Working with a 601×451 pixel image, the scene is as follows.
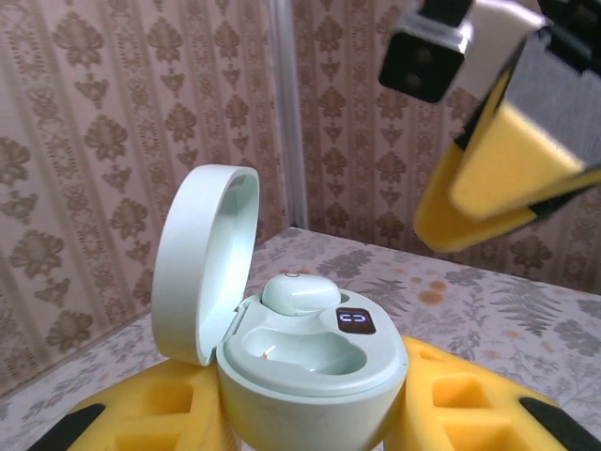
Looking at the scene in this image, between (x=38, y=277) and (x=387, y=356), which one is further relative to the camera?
(x=38, y=277)

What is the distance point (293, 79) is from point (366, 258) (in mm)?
439

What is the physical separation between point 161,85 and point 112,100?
3.60 inches

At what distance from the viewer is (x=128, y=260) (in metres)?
0.629

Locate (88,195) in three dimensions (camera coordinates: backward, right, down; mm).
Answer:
(-559, -331, -46)

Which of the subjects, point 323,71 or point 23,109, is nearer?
point 23,109

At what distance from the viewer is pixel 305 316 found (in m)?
0.088

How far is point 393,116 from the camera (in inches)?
29.09

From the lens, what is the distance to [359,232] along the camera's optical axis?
2.947 ft

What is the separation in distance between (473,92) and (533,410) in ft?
0.643

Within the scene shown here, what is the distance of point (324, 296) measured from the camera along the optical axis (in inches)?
3.69

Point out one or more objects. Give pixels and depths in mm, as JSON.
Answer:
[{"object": "mint-green charging case", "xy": [315, 362], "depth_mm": 75}, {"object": "pale mint earbud", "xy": [299, 293], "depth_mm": 91}]

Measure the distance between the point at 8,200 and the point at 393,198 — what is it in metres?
0.675

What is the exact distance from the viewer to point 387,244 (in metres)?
0.863

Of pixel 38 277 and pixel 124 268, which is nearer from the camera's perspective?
pixel 38 277

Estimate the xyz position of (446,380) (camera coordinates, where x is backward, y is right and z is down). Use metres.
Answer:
(-0.068, 0.027, 0.029)

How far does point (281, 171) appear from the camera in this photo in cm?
92.4

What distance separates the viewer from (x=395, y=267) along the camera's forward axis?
71.2cm
